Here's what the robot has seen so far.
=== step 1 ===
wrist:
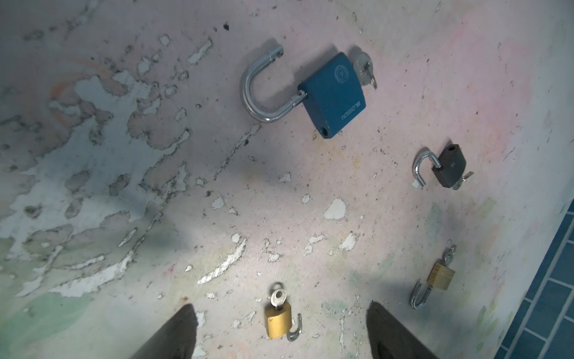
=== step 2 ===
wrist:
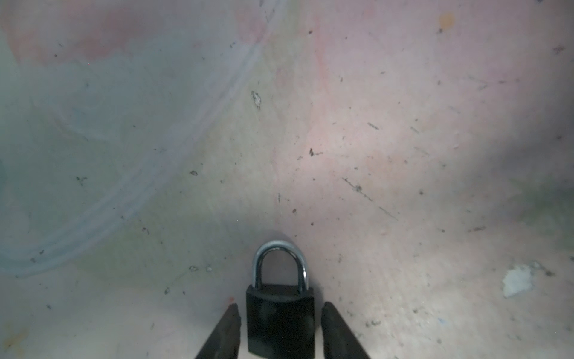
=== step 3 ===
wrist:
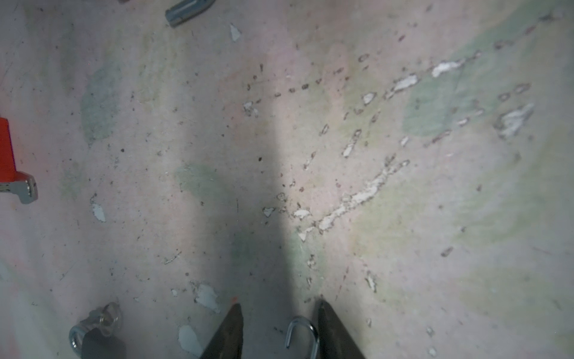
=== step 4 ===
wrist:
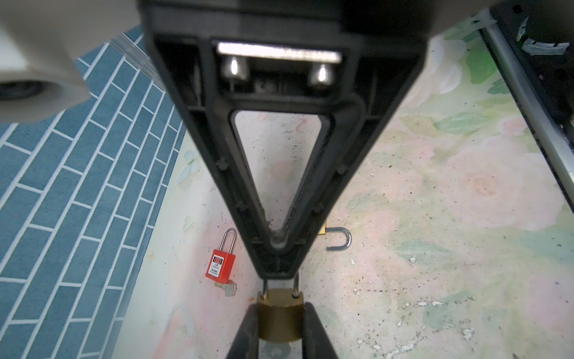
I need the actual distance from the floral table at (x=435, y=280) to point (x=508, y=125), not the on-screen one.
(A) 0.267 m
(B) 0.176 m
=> B
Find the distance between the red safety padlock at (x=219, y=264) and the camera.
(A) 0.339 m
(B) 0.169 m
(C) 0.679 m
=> A
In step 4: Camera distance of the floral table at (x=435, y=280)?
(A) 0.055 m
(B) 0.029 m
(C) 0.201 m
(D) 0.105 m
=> C
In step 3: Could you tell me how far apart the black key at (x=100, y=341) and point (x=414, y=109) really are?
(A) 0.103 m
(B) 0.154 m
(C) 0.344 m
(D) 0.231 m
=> D
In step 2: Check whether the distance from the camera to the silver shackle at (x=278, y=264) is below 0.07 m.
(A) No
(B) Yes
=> A
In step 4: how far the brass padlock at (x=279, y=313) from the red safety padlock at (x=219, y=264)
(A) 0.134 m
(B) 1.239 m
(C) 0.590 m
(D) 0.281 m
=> D
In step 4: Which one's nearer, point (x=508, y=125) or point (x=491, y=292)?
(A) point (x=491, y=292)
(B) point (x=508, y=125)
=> A
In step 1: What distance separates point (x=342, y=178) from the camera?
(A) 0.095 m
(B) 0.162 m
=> B
